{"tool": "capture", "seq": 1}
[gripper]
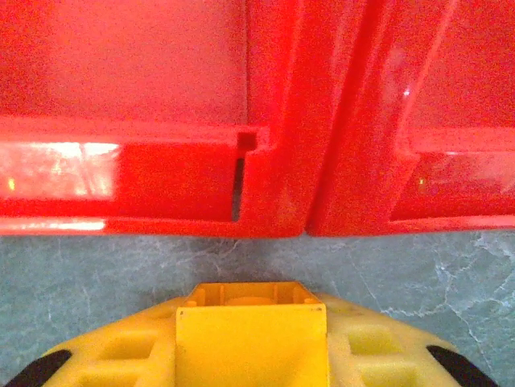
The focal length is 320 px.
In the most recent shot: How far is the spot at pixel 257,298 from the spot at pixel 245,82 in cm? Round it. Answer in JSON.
{"estimate_cm": 7}
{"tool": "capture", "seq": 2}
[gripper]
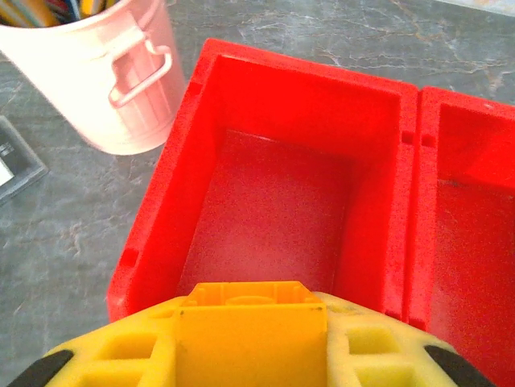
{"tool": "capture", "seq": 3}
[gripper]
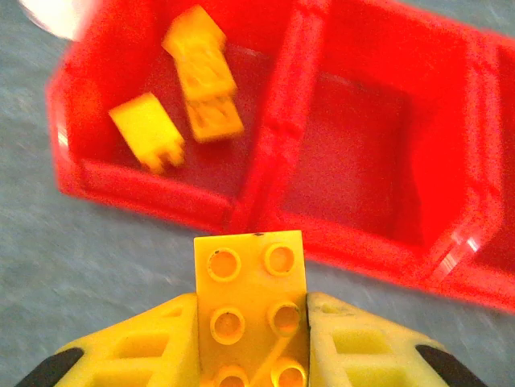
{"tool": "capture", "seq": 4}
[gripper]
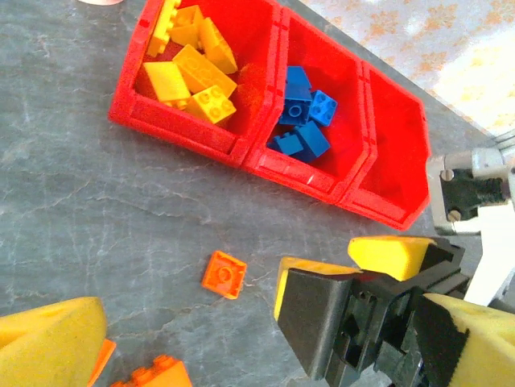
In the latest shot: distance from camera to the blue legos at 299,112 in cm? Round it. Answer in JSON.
{"estimate_cm": 35}
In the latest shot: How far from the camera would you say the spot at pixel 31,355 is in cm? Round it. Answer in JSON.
{"estimate_cm": 7}
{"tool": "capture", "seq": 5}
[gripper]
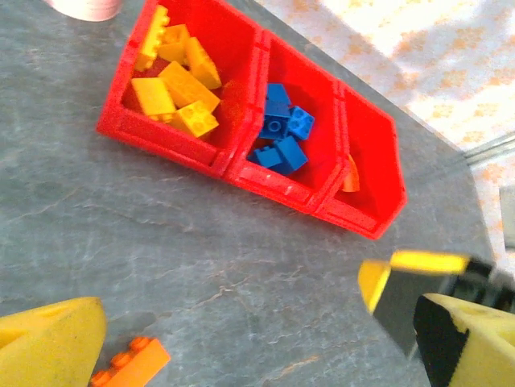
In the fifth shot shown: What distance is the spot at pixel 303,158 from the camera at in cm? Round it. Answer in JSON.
{"estimate_cm": 39}
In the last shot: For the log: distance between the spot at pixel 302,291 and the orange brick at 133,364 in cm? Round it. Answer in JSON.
{"estimate_cm": 20}
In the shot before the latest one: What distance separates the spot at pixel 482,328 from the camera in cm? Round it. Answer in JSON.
{"estimate_cm": 7}
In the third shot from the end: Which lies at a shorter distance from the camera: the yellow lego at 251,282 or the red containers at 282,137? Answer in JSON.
{"estimate": "yellow lego"}
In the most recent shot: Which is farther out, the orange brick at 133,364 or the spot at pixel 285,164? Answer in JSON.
{"estimate": "spot at pixel 285,164"}
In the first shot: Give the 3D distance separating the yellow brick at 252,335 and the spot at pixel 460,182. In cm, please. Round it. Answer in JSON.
{"estimate_cm": 5}
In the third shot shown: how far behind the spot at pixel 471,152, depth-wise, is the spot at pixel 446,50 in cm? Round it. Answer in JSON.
{"estimate_cm": 4}
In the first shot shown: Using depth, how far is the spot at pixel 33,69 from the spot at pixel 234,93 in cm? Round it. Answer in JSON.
{"estimate_cm": 6}
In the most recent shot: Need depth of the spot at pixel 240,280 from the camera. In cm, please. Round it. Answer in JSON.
{"estimate_cm": 32}
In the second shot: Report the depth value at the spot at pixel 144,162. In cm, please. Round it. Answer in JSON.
{"estimate_cm": 23}
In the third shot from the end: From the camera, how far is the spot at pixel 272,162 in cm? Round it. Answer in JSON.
{"estimate_cm": 17}
